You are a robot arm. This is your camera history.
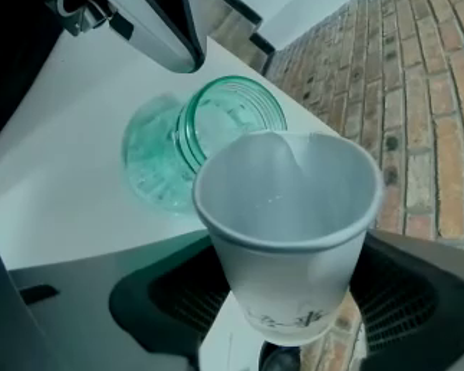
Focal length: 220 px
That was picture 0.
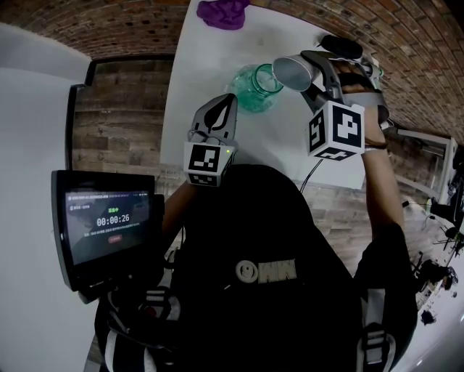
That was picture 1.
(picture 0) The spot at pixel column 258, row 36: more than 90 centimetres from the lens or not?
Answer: yes
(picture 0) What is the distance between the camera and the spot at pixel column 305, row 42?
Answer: about 93.9 centimetres
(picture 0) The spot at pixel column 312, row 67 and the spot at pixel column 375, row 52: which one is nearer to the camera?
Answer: the spot at pixel column 375, row 52
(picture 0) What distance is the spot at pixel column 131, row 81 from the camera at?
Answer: about 30.2 centimetres
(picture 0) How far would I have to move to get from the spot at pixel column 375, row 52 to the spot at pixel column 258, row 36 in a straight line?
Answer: about 102.6 centimetres
